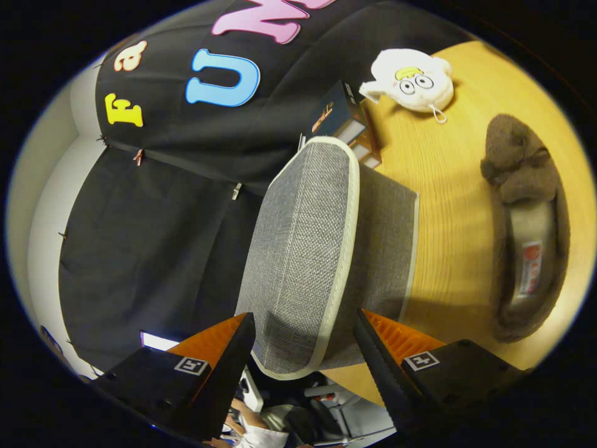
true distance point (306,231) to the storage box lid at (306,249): 1.6 centimetres
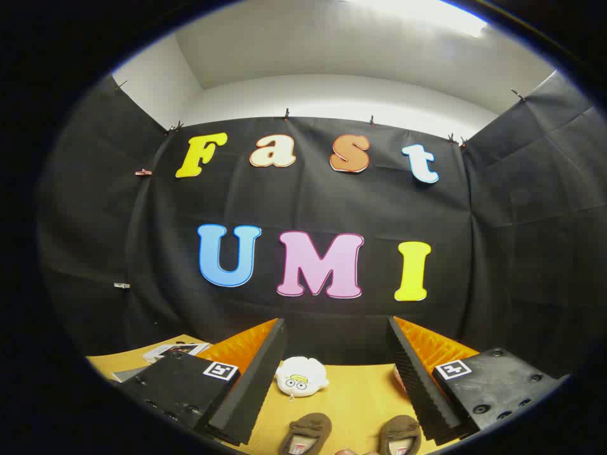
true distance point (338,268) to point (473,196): 101.1 centimetres
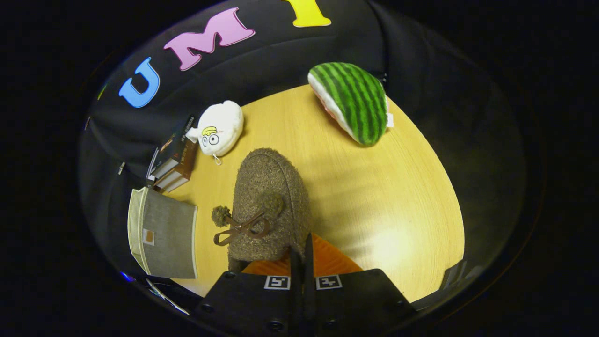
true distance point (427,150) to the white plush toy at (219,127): 52.5 centimetres
